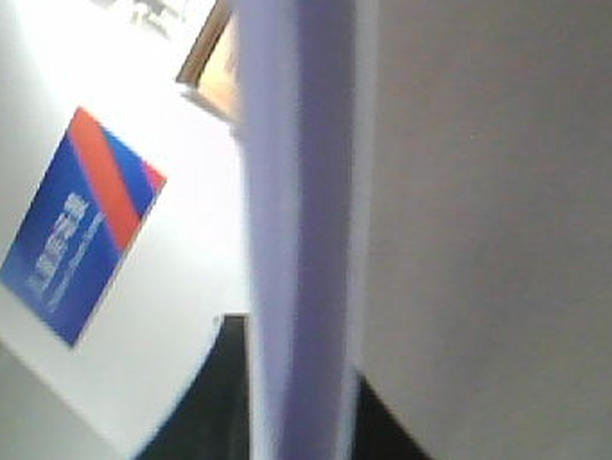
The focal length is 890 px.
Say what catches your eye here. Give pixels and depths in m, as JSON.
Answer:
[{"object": "paper", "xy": [297, 112], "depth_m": 0.114}]

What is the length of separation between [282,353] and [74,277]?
7.112 feet

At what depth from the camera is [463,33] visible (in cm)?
74.6

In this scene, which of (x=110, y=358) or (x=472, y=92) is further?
(x=110, y=358)

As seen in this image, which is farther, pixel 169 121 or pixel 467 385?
pixel 169 121

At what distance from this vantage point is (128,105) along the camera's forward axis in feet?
6.658

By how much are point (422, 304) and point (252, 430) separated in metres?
0.696

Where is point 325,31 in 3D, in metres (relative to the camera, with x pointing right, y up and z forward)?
(0.007, 0.065, 0.287)

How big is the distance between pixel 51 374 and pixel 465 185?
1751mm

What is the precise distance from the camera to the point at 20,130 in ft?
7.104

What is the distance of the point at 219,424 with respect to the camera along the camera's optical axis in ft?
0.292

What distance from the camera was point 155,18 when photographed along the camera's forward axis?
78.81 inches

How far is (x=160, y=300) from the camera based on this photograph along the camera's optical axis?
2.107m

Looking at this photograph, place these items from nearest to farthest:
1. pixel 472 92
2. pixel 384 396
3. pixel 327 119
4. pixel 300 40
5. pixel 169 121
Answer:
pixel 327 119, pixel 300 40, pixel 384 396, pixel 472 92, pixel 169 121

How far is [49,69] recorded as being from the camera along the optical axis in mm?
2096

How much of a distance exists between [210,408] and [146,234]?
2.024m

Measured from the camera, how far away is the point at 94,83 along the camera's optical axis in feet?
6.738

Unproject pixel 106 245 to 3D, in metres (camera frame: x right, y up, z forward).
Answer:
(-0.476, -0.037, 2.134)
